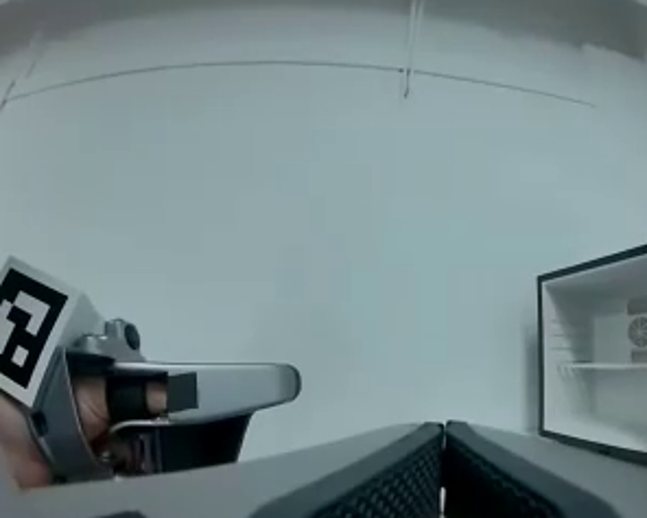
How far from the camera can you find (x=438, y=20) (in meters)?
1.39

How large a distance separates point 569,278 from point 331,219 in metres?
0.79

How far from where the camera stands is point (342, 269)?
1.11 m

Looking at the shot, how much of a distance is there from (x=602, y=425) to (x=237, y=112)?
1.69m

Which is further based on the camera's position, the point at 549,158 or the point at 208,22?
the point at 208,22

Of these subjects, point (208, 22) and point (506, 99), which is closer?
point (506, 99)

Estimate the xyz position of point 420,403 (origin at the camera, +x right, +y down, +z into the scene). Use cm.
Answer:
(27.7, 45.0, 94.0)

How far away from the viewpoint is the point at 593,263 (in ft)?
1.98

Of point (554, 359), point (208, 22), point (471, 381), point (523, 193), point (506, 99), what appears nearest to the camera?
point (554, 359)

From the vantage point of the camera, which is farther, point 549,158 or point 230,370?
point 549,158

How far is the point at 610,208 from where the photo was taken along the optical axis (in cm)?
96.4

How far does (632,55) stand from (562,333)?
5.962 feet

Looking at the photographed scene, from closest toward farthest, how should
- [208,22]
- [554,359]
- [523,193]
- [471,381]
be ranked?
[554,359]
[471,381]
[523,193]
[208,22]

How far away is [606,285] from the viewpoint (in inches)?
25.79

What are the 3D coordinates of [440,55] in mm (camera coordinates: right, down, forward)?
(469, -941, 1308)

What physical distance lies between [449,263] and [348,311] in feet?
1.21

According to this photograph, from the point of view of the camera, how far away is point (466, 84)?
123.9 centimetres

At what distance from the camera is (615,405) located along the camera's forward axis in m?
0.62

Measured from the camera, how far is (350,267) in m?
1.10

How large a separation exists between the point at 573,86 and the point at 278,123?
1.37m

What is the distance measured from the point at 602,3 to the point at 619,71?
2.413ft

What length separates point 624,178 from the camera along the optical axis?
985mm

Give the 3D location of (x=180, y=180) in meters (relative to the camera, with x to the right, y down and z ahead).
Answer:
(-0.566, -0.298, 1.331)
